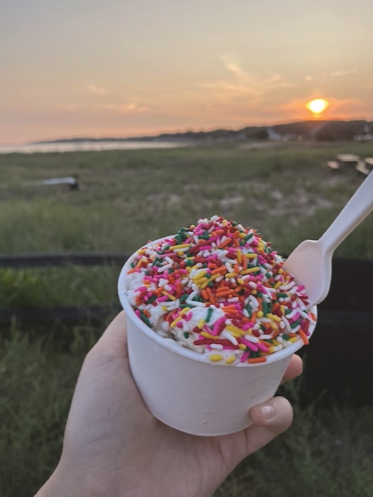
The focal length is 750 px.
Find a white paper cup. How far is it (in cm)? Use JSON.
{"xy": [197, 378], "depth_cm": 35.6}
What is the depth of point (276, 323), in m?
0.355
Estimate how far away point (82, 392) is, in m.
0.402
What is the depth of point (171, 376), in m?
0.366
